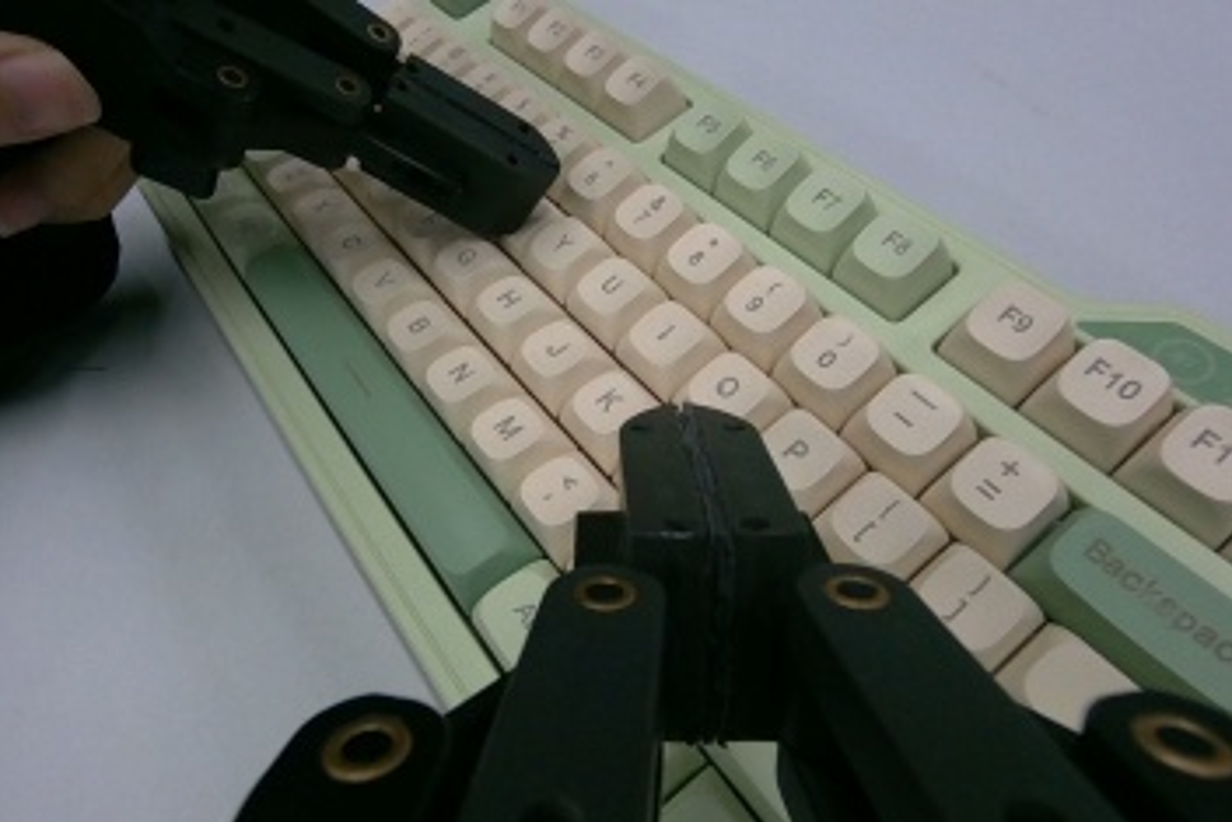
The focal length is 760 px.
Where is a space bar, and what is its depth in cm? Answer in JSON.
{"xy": [474, 540], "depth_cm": 14.0}
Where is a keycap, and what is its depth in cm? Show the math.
Pixel: (1114, 585)
Edge pixels: (1128, 671), (1196, 578)
Size in pixels = √((1196 − 1128)² + (671 − 578)²) = 115 px
Real size ≈ 1.7 cm
Distance = focal length × real size ÷ size in pixels = 760 × 1.7 ÷ 115 = 11.2 cm
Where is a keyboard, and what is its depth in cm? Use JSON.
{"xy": [1051, 449], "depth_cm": 13.5}
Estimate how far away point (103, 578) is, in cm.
18.2
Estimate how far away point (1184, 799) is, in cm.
4.7
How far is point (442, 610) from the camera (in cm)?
13.7
